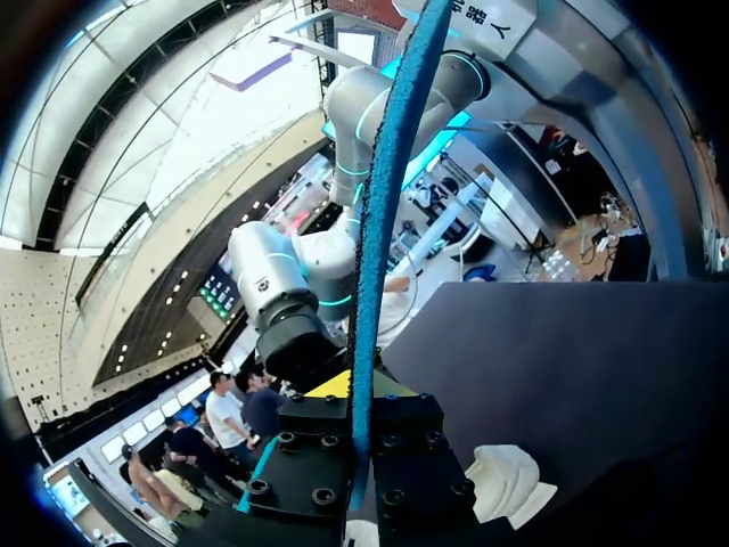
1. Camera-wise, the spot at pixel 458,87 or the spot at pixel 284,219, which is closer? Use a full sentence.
Comparing the spot at pixel 458,87 and the spot at pixel 284,219, the smaller distance from the camera belongs to the spot at pixel 458,87.
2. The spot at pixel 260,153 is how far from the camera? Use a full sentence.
Seen from the camera, the spot at pixel 260,153 lies at a depth of 4.76 m.
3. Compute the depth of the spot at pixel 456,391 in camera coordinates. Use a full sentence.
In camera coordinates, the spot at pixel 456,391 has a depth of 0.44 m.
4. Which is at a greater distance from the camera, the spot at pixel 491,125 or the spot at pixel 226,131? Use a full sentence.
Of the spot at pixel 491,125 and the spot at pixel 226,131, the one sitting further away is the spot at pixel 226,131.
